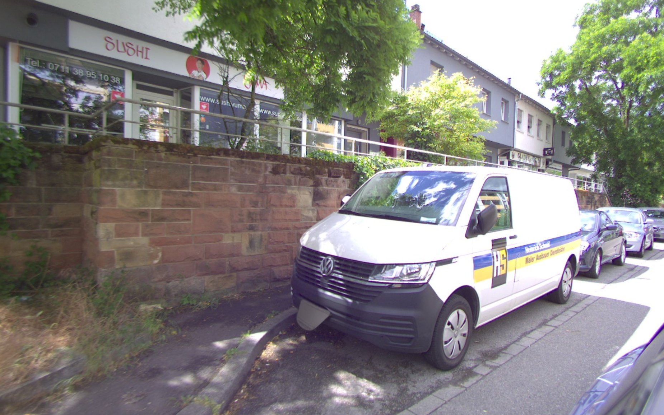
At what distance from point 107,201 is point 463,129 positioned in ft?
26.8

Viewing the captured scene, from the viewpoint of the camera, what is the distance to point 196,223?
4.36 m

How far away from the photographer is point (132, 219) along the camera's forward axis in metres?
3.88

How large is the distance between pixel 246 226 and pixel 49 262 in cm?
249

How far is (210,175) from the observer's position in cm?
444

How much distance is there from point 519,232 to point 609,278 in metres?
5.07

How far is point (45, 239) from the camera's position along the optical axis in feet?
14.6

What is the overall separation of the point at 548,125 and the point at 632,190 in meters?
6.55

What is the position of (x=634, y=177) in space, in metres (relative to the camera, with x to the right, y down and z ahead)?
(18.61, -1.77, 22.44)

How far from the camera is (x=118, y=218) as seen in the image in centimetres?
378

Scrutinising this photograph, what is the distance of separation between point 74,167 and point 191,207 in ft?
5.79

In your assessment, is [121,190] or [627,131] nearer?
[121,190]

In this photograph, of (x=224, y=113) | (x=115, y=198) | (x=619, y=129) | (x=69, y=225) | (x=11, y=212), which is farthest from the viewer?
(x=619, y=129)

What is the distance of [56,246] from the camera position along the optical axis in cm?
451

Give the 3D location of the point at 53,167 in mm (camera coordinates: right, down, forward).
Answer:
(-3565, -491, 4456)

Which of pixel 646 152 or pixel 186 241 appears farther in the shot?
pixel 646 152

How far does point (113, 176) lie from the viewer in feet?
12.2

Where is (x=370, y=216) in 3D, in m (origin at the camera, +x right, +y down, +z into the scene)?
(0.41, 0.09, 3.83)

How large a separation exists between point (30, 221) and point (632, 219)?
608 inches

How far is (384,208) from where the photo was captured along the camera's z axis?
4.05 m

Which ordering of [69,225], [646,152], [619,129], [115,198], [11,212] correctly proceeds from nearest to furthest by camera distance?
[115,198] → [11,212] → [69,225] → [646,152] → [619,129]

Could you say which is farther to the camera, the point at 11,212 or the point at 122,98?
the point at 11,212

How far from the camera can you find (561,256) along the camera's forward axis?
5157 millimetres
